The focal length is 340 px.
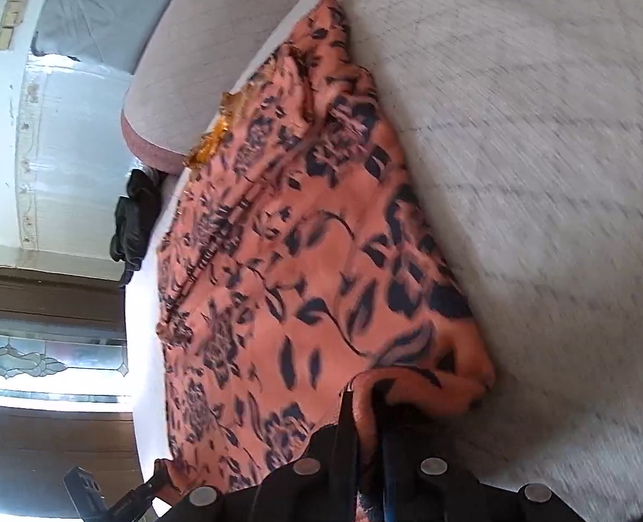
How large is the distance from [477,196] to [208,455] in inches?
13.15

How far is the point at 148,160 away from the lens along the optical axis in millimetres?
700

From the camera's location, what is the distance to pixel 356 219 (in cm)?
17.9

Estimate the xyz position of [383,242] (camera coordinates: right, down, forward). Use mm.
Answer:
(30, -9, 160)

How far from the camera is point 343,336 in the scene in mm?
170

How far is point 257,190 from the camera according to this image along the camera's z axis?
291 mm

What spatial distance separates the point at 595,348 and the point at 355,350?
0.11 metres

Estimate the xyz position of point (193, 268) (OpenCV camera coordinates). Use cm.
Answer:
(-15.3, 0.5, 38.1)

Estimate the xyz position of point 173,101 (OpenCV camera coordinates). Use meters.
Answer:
(-0.306, -0.330, 0.584)

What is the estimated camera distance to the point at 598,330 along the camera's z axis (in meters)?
0.08

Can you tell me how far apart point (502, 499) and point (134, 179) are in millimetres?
896

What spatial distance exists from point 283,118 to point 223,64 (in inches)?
15.09

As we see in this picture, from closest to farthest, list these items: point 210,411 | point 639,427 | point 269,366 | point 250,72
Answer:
point 639,427 → point 269,366 → point 210,411 → point 250,72

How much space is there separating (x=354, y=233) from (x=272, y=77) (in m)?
0.26

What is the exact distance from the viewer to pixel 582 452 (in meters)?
0.07

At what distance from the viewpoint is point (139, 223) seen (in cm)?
72.1

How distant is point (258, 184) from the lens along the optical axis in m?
0.29

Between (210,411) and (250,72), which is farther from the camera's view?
(250,72)

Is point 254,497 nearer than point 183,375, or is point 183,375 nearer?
point 254,497

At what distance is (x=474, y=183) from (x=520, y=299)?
5.3cm

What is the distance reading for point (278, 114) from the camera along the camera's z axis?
292mm

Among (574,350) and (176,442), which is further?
(176,442)

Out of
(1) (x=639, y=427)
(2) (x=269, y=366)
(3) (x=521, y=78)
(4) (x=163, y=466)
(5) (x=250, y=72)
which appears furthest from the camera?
(5) (x=250, y=72)
